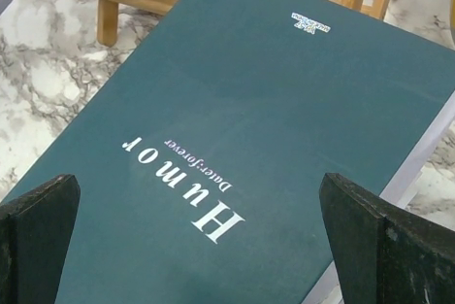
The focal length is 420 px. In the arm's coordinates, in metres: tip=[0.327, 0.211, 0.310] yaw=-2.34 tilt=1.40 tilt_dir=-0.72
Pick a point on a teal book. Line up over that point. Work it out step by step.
Teal book: pixel (274, 91)
Where the gripper would land: (236, 227)
Offset right in the picture ≈ 0.024 m
Offset up in the picture ≈ 0.071 m
Picture right, in the arm's axes = (cos(yaw), sin(yaw)) = (cos(-2.34), sin(-2.34)) = (-0.696, -0.718)
Picture up, in the arm's axes = (-sin(yaw), cos(yaw)) = (0.718, -0.696)
Move = offset right · picture right + offset up · picture up = 0.024 · (-0.696, -0.718) + 0.071 · (0.718, -0.696) = (0.034, -0.067) m
Goal = tip + move = (0.327, 0.211) + (0.034, -0.067) = (0.361, 0.144) m
Distance to move = √(0.034² + (-0.067)²) = 0.075 m
Lined up before moving (within 0.02 m)? 0.075 ≥ 0.02, so no
